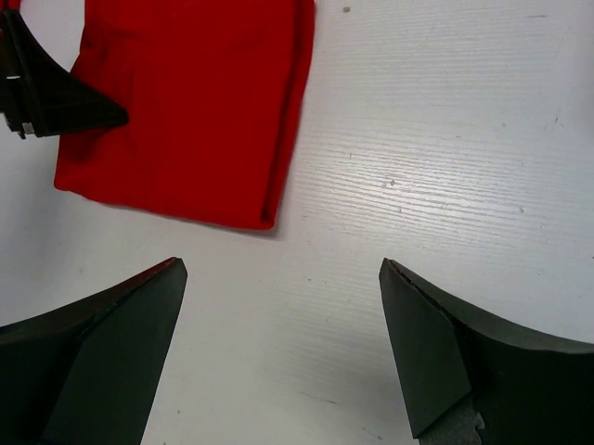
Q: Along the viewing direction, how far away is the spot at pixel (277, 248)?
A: roughly 31.1 centimetres
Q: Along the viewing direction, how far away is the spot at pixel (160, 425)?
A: roughly 34.0 centimetres
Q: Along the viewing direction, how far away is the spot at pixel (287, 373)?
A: roughly 29.9 centimetres
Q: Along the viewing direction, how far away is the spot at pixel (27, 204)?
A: roughly 44.0 centimetres
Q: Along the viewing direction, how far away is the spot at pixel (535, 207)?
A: roughly 24.5 centimetres
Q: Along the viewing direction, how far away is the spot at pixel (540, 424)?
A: roughly 5.8 centimetres
